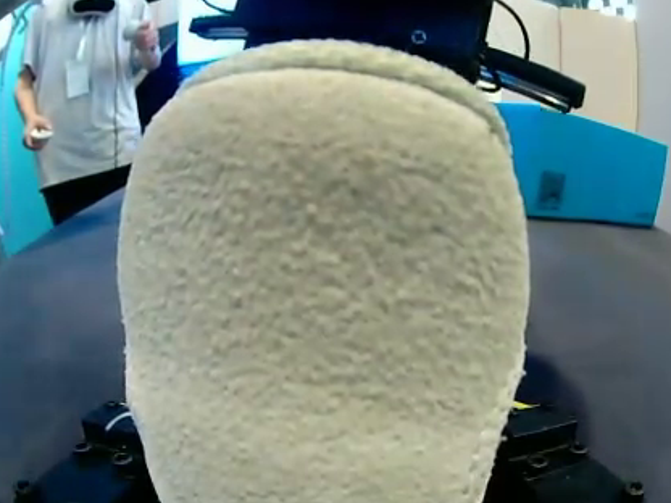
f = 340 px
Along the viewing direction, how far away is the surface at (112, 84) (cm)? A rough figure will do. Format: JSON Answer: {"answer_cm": 78}
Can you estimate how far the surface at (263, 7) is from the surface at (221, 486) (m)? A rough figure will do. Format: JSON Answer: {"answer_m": 0.13}
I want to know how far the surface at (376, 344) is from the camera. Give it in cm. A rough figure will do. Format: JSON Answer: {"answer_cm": 5}
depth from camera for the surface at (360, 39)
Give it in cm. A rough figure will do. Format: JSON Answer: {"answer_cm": 9}
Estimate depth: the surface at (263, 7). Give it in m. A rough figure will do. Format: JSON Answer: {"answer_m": 0.09}
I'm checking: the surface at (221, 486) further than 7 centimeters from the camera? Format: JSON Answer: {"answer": false}
